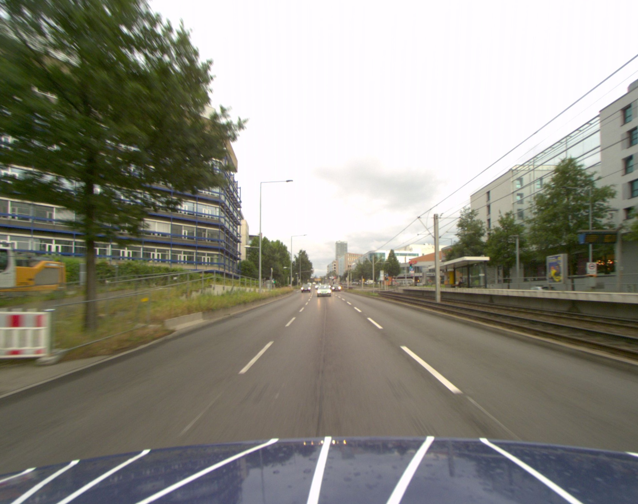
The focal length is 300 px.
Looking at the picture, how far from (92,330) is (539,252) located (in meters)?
49.4

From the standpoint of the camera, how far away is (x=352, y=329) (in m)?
10.5

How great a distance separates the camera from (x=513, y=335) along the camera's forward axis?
31.2ft

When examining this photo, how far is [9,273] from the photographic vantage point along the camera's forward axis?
13414 millimetres

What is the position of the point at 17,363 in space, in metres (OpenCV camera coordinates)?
(-5.85, 2.18, 5.87)

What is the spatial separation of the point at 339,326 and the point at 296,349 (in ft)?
13.0

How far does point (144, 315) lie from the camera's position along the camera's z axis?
33.7 ft

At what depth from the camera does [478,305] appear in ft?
73.5

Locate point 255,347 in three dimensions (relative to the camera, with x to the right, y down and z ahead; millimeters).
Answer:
(-1712, 2612, 8077)

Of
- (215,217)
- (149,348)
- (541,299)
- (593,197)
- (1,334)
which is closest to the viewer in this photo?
(1,334)

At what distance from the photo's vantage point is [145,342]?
8.46m

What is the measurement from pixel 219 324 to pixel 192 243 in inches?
1484

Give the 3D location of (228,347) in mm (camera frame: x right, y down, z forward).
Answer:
(-2464, 2631, 8088)

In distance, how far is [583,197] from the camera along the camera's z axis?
32.3 m

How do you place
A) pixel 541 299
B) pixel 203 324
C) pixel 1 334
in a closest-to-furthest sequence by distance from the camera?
pixel 1 334 → pixel 203 324 → pixel 541 299

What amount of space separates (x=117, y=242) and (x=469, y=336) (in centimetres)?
1017

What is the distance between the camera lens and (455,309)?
18.3 meters

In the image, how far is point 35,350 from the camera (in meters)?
6.33

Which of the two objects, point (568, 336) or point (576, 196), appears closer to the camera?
point (568, 336)

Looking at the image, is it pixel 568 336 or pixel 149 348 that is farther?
pixel 568 336

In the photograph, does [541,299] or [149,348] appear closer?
[149,348]

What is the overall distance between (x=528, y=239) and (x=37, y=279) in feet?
172

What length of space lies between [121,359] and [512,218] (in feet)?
171
